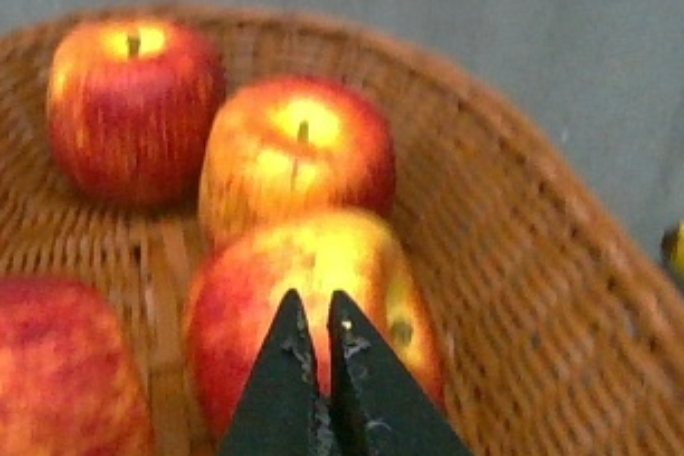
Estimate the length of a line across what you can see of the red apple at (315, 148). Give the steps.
True size ≈ 6.3 cm
Opposite edges: (202, 170), (390, 134)
Size in pixels = √((390 - 202)² + (170 - 134)²) = 191 px
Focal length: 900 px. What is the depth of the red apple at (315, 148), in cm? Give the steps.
Depth = focal length × true size / size in pixels = 900 × 6.3 / 191 = 29.7 cm
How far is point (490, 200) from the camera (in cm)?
30.5
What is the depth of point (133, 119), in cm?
31.1
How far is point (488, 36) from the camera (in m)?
0.549
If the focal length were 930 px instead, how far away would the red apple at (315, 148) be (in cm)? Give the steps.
Depth = focal length × true size / size in pixels = 930 × 6.3 / 191 = 30.7 cm
